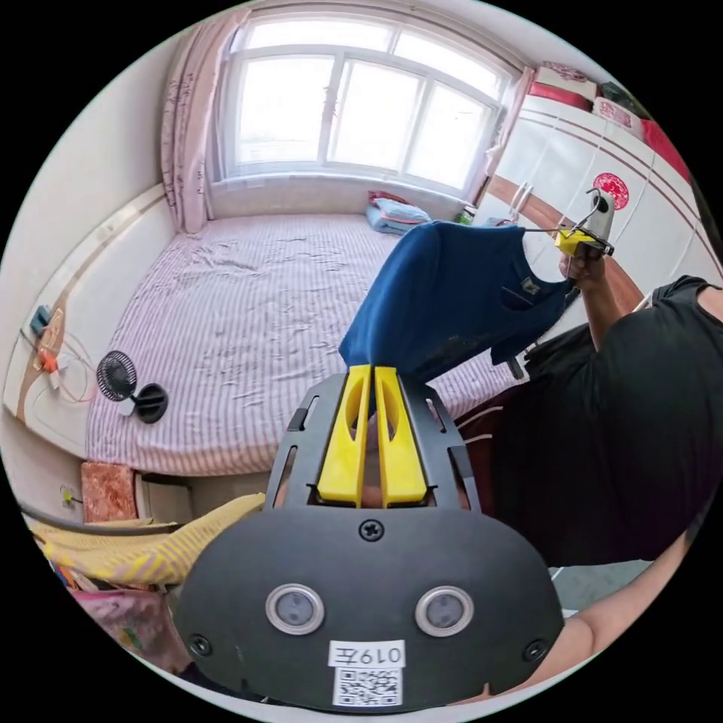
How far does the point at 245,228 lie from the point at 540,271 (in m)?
3.689

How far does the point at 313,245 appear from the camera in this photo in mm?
2053

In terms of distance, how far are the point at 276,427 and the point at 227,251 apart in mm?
1919

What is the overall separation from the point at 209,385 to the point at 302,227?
7.247 ft

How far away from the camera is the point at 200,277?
1491 mm

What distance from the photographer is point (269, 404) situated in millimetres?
1129

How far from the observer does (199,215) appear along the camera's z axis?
170.7 centimetres

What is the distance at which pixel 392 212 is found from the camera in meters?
2.323

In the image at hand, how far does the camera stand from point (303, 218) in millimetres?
2392

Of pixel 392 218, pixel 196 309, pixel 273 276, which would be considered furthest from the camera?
pixel 392 218

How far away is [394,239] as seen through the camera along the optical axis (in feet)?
7.841

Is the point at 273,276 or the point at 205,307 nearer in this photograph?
the point at 205,307

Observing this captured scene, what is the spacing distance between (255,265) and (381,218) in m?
1.724

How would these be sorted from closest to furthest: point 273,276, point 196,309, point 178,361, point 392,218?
point 178,361 → point 196,309 → point 273,276 → point 392,218

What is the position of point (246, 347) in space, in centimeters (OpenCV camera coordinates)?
(-77.9, -13.5, 127.9)

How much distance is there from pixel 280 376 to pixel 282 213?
2.596m

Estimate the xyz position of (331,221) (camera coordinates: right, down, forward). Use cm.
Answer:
(-43.9, -199.1, 246.6)

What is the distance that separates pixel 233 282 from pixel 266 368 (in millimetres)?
970

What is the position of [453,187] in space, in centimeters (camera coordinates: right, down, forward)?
(161.7, -328.0, 282.1)

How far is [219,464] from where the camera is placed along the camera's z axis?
0.920m

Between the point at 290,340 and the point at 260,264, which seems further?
the point at 260,264

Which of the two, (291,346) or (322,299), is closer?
(291,346)

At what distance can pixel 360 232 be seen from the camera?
7.865 ft
